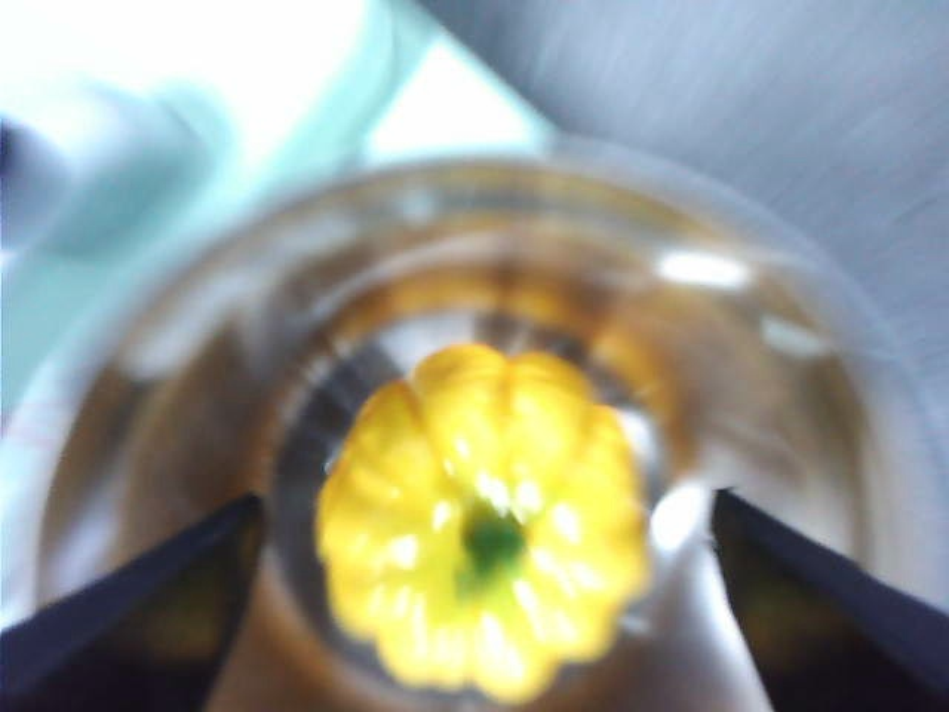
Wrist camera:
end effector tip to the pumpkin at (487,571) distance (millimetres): 26
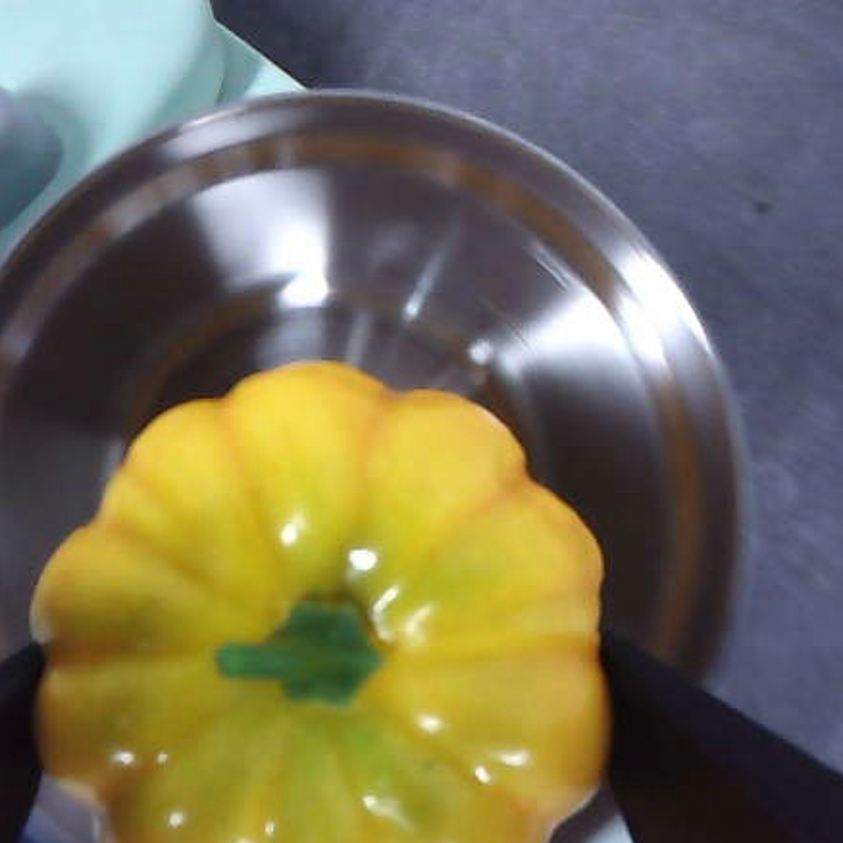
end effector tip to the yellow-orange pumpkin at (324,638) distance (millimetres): 26
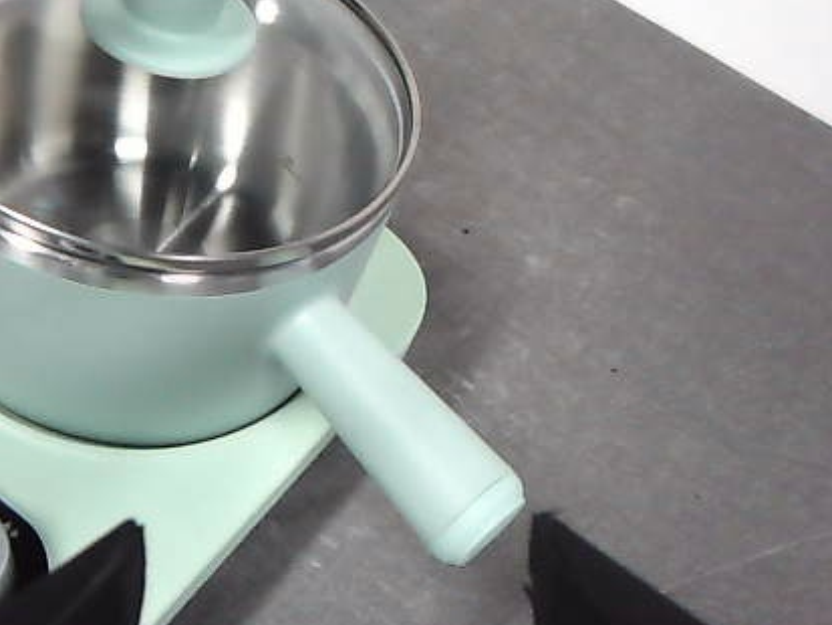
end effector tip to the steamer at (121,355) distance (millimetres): 145
